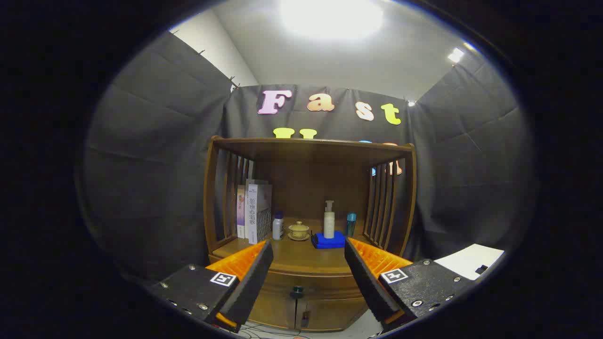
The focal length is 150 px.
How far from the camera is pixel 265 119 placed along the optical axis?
1.21 meters

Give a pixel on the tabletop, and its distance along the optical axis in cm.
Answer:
(297, 256), 42.5 cm

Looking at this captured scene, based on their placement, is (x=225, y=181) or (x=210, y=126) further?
(x=210, y=126)

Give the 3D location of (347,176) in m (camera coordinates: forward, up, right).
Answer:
(0.683, -0.004, 0.193)

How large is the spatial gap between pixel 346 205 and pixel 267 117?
1041mm

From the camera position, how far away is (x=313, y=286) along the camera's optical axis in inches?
12.28

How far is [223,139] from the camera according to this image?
1.220ft

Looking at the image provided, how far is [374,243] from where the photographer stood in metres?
0.48

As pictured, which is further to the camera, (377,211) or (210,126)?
(210,126)

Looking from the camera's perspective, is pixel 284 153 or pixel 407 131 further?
pixel 407 131

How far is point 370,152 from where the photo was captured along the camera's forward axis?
39.9 cm

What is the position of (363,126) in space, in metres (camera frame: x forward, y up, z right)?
(1.140, 0.461, 0.474)

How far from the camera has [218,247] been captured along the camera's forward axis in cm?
38.7

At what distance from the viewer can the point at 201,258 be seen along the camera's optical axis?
0.74 m

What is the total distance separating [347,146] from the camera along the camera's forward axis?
1.169ft

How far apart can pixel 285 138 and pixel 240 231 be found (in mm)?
424

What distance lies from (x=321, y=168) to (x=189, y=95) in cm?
116.6

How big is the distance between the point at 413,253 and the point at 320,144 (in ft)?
3.99
